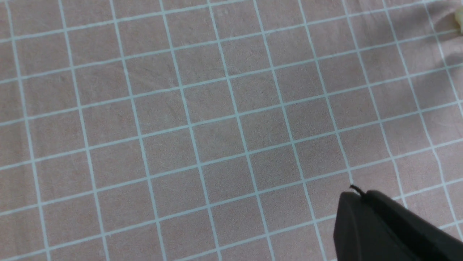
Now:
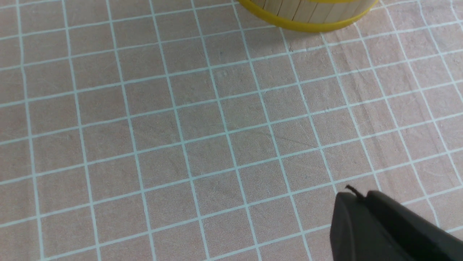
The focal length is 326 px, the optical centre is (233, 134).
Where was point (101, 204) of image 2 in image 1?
[97, 149]
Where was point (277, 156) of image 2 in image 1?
[280, 103]
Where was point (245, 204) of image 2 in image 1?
[246, 152]
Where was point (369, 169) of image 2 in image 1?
[375, 118]
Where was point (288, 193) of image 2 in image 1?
[290, 141]
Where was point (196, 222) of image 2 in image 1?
[196, 168]
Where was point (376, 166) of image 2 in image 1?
[382, 115]
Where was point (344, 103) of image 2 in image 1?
[353, 48]
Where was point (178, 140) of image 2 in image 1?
[176, 84]
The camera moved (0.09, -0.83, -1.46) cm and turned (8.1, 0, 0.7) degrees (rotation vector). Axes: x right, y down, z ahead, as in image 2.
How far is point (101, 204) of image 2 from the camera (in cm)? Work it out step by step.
In image 1: (97, 149)
Lens distortion: small
With the camera's turn undone = (97, 149) rotated by (-8.1, 0, -0.7) degrees = (95, 198)
Disparity in x = 95 − 101 = -6 px, too small to triangulate
Estimated depth ≈ 31.0 cm
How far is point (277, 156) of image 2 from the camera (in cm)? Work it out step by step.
In image 1: (280, 103)
Lens distortion: small
With the camera's turn undone = (280, 103) rotated by (-8.1, 0, -0.7) degrees = (280, 149)
Disparity in y = 149 − 156 = -7 px, too small to triangulate
Estimated depth ≈ 34.9 cm
